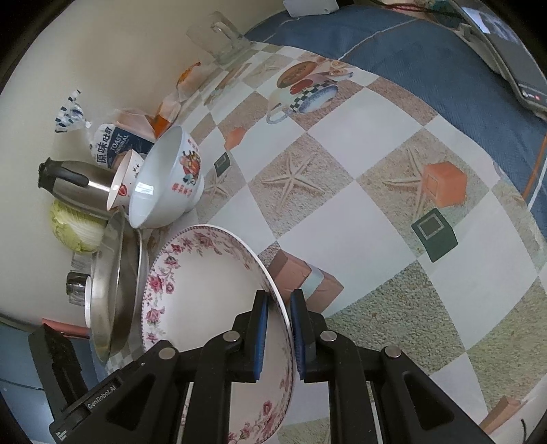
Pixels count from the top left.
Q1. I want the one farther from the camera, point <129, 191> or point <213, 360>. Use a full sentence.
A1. Out of point <129, 191> and point <213, 360>, the one further from the camera is point <129, 191>.

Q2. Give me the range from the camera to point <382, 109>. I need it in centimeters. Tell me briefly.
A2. The image puts point <382, 109> at a depth of 11.9 centimetres.

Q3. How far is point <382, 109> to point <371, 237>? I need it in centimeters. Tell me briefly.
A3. The distance from point <382, 109> to point <371, 237> is 9.9 centimetres.

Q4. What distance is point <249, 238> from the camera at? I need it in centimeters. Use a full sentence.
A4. From the look of it, point <249, 238> is 15.9 centimetres from the camera.

